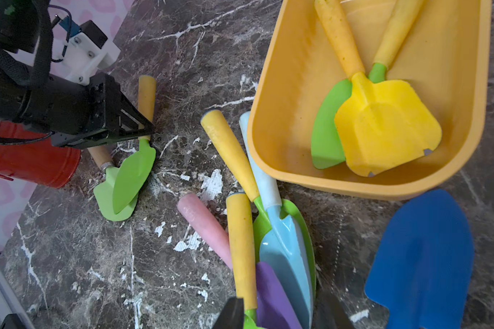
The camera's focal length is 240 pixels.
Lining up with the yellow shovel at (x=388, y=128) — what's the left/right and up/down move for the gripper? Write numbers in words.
nine centimetres right and three centimetres up
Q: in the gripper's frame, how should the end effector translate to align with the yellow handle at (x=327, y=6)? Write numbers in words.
five centimetres right and twelve centimetres up
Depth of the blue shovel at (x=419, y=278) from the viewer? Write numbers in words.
eighteen centimetres
